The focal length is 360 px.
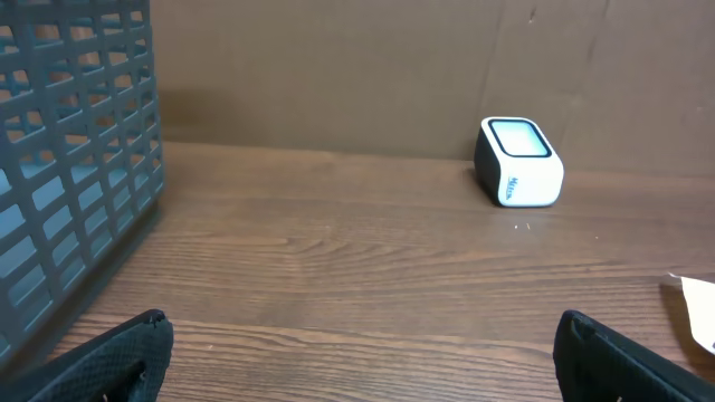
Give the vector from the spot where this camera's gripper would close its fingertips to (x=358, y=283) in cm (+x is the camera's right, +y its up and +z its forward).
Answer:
(0.0, -4.4, 25.6)

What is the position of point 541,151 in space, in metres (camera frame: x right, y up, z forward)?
(0.246, 0.070, 0.488)

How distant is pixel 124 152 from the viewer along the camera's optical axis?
12.44 inches

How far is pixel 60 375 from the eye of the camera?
0.200 ft

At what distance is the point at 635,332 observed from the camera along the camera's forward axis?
1.030 ft

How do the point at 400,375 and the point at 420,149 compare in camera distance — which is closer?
the point at 400,375

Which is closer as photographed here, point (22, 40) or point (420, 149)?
point (22, 40)

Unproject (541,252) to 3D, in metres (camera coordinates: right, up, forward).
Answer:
(0.206, -0.057, 0.408)

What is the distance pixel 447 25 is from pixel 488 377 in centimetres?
46.7

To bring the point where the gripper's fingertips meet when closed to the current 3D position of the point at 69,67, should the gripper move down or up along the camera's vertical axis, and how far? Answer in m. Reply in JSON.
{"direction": "up", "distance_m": 0.123}

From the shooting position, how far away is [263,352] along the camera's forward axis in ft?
0.92

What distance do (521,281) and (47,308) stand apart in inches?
15.54

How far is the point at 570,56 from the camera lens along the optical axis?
0.53 m

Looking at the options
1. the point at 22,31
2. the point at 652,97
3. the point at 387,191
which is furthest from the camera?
the point at 652,97

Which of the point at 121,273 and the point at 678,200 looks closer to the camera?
the point at 121,273

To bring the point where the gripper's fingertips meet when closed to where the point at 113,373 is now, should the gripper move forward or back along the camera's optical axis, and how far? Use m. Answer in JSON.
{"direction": "back", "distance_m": 0.023}

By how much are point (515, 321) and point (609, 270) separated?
0.487 feet

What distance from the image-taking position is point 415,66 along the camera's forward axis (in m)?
0.56

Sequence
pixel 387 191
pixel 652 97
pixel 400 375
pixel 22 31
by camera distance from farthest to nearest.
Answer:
pixel 652 97
pixel 387 191
pixel 400 375
pixel 22 31

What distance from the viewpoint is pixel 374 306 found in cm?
32.6

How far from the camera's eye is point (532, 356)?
288 millimetres

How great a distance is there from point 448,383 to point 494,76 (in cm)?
46.0

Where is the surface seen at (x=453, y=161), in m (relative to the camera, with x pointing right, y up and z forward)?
(0.160, 0.071, 0.620)

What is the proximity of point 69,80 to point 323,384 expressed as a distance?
271 millimetres

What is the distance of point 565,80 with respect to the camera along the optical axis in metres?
0.55

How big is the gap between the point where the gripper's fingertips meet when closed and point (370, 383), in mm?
193

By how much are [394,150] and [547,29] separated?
286mm
